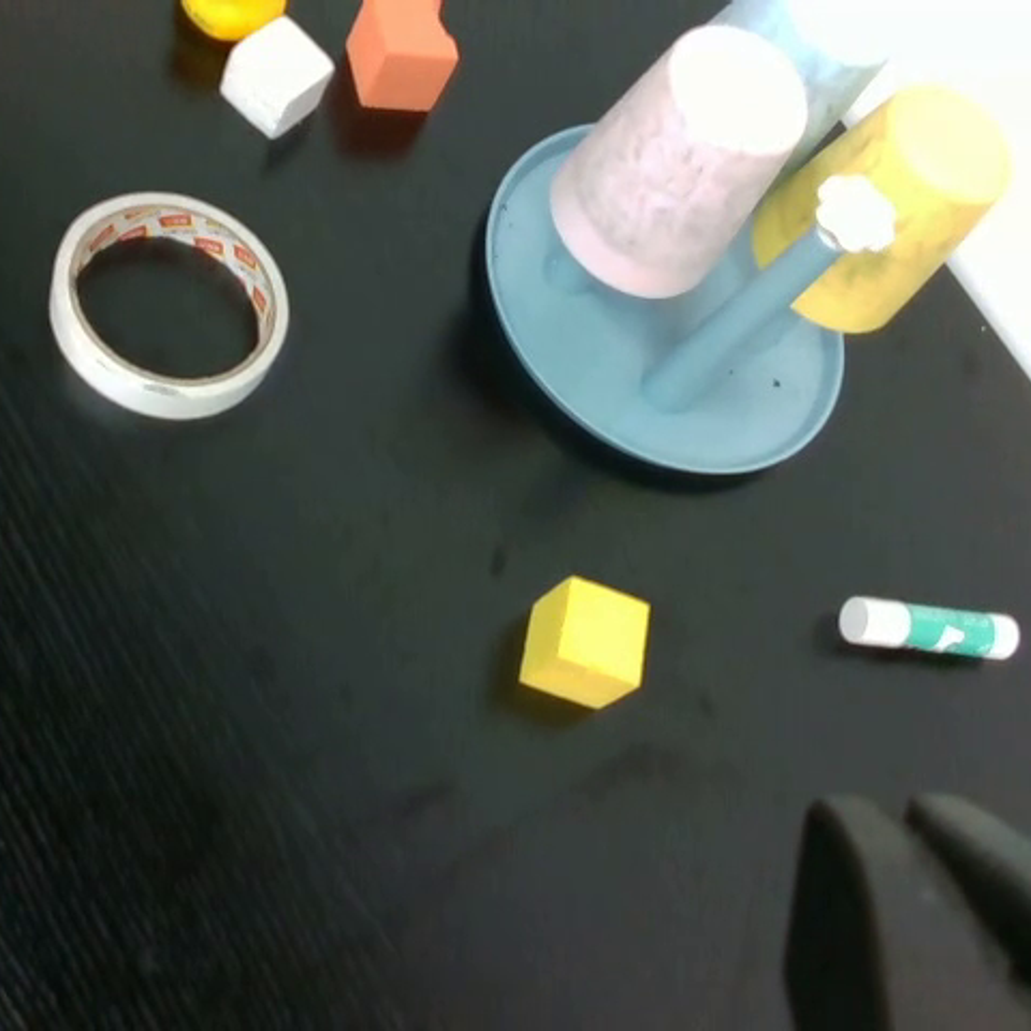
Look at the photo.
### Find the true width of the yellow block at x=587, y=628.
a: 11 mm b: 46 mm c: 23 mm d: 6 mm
b

